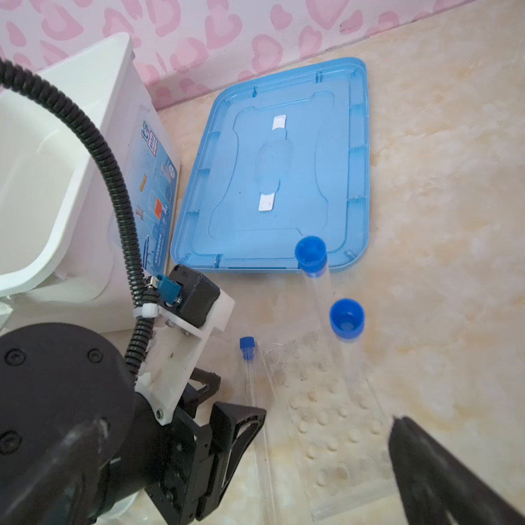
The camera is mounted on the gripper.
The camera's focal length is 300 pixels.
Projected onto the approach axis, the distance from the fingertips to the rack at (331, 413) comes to 11.7 cm.
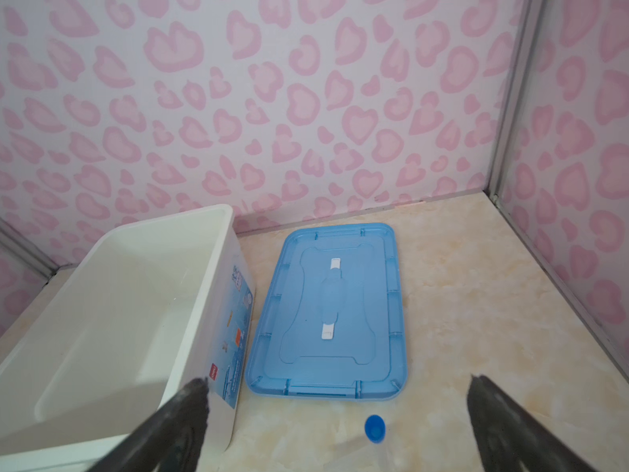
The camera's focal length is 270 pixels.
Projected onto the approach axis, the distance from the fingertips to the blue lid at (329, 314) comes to 29.8 cm.
